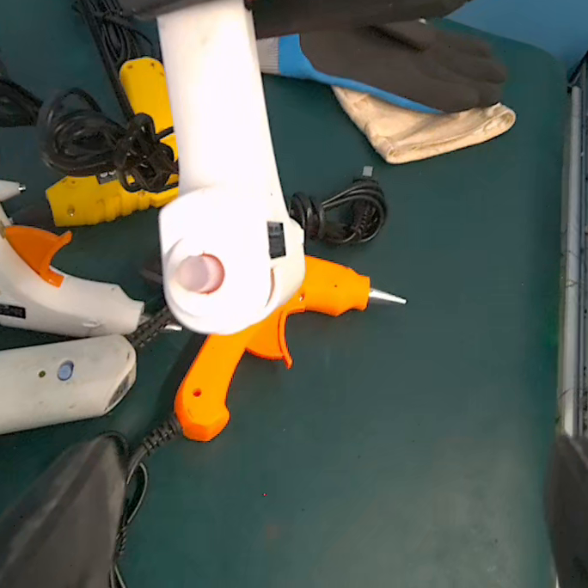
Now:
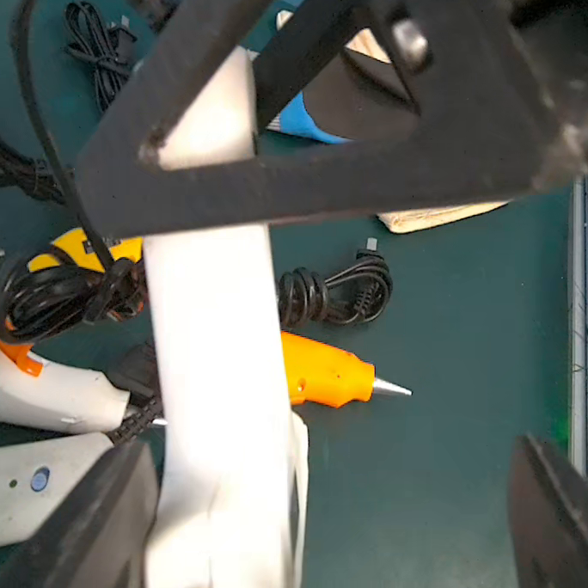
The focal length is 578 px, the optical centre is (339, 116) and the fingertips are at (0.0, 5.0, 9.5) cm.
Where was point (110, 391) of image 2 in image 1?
[125, 300]
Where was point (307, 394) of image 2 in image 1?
[307, 303]
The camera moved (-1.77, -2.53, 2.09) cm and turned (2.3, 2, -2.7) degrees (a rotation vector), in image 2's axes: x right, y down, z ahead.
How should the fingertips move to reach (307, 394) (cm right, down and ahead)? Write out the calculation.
In image 1: (307, 303)
Lens distortion: small, but non-square pixels can throw off triangulation
Depth ≈ 31.2 cm
Right of the camera ≈ -1.7 cm
Down from the camera ≈ 13.9 cm
Offset = (right, down, depth) − fingertips = (-1.7, 13.9, 31.2) − (0.0, 5.0, 9.5) = (-1.7, 8.9, 21.7) cm
Between the fingers? no
